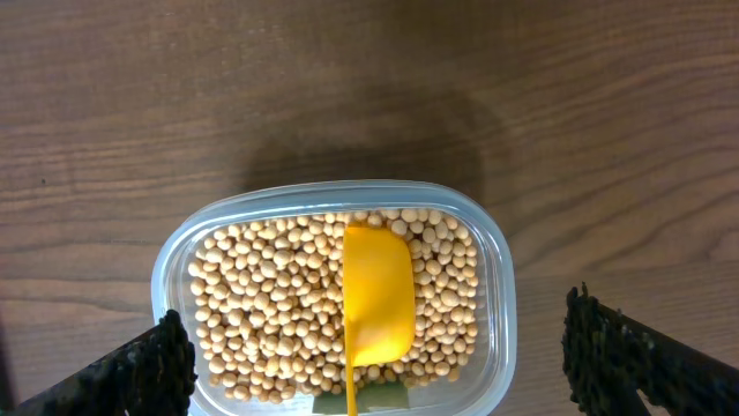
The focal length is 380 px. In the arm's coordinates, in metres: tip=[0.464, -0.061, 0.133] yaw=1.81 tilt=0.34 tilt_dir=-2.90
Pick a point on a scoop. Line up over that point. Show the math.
Scoop: at (378, 270)
Where the gripper would land: (366, 272)
Gap right in the picture ≈ 0.005 m
Gap up in the picture ≈ 0.000 m
Picture right, in the arm's axes = (cos(yaw), sin(yaw)) = (cos(1.81), sin(1.81)) = (-0.237, 0.972)
Picture up, in the arm's axes = (-sin(yaw), cos(yaw)) = (-0.972, -0.237)
Move = gap right · picture right + gap up · picture up = 0.005 · (-0.237, 0.972) + 0.000 · (-0.972, -0.237) = (-0.001, 0.005) m
Goal = tip + move = (0.464, -0.061) + (-0.001, 0.005) = (0.463, -0.056) m
Length of the move = √((-0.001)² + 0.005²) = 0.005 m
Lined up before moving (within 0.02 m)? 0.005 < 0.02, so yes
